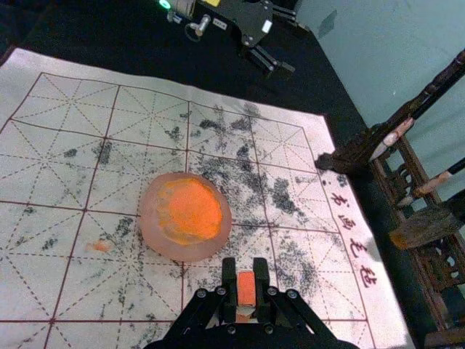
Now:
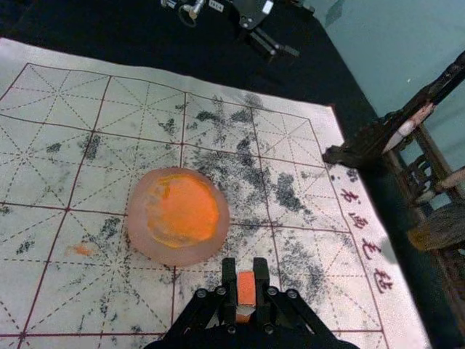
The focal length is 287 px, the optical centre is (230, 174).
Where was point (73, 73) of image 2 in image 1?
[84, 83]
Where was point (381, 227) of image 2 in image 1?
[367, 228]
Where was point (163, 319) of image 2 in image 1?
[174, 308]
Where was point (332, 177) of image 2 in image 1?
[323, 182]
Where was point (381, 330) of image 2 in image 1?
[366, 319]
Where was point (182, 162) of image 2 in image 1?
[187, 167]
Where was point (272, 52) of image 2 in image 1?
[271, 68]
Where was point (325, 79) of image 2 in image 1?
[318, 89]
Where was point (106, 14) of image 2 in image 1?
[112, 25]
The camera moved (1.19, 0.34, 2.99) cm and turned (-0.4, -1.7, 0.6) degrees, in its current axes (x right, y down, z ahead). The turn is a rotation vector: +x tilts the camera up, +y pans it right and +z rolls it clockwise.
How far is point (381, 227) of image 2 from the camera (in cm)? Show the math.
Same point in image 1: (367, 228)
Lens distortion: small
Without the rotation = (367, 228) rotated by (0.4, 1.7, -0.6) degrees = (378, 225)
Disparity in x = 378 - 381 = -3 px, too small to triangulate
Depth: about 34.9 cm
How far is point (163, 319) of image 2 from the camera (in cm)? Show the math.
Same point in image 1: (174, 308)
Lens distortion: small
Without the rotation = (174, 308) rotated by (0.4, 1.7, -0.6) degrees = (184, 305)
Disparity in x = 184 - 163 = 21 px
Pixels from centre = 184 - 230 = -46 px
Depth = (focal length * move right - pixels from centre * move ahead) / disparity = (287 * 1.19 - (-46) * 2.99) / 21 = (341.53 - (-137.54)) / 21 = 479.07 / 21 = 22.8 cm
